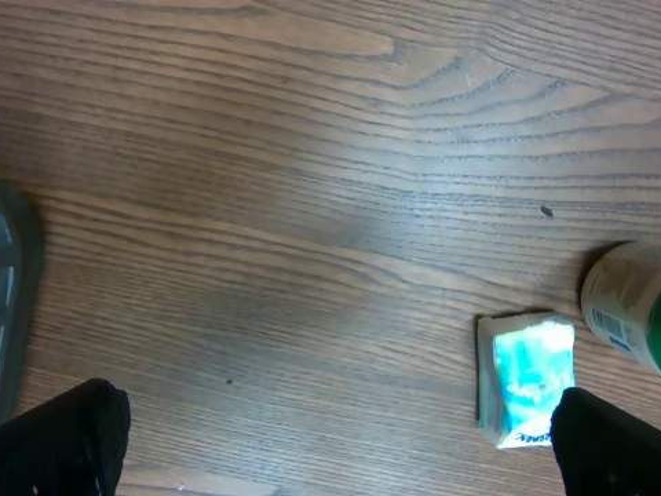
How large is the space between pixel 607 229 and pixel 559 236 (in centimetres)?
3.0

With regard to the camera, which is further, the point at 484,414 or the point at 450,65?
the point at 484,414

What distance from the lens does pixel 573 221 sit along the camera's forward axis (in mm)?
266

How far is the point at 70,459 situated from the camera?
3.14 inches

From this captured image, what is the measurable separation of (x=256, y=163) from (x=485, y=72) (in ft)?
0.462

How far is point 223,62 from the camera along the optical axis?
25.1cm

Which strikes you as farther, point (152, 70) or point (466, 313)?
point (466, 313)

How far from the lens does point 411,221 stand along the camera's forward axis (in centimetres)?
26.5

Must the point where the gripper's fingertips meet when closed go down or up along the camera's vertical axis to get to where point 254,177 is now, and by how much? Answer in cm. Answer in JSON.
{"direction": "up", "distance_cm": 7.5}

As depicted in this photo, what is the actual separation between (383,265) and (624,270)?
5.17 inches

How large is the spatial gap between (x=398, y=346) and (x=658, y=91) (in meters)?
0.215

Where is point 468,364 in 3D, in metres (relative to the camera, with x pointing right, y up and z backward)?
(0.087, -0.073, -0.279)

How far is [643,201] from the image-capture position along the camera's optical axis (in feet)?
0.870

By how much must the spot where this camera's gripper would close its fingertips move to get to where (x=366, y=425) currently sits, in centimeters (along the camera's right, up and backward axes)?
(2.3, -7.9, -18.8)

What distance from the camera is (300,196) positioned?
262mm

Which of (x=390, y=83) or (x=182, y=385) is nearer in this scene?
(x=390, y=83)

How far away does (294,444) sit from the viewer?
28.5 cm

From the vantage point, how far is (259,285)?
0.270m

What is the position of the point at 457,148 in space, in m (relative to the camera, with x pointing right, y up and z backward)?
(0.074, 0.058, -0.259)

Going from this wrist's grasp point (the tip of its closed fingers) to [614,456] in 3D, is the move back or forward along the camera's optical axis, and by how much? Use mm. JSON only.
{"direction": "back", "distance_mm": 20}

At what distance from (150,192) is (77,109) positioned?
0.060m

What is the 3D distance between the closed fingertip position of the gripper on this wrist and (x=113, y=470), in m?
0.049

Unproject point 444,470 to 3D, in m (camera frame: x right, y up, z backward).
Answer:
(0.074, -0.145, -0.289)

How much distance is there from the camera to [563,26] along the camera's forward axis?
251 mm

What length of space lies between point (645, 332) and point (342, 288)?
157mm
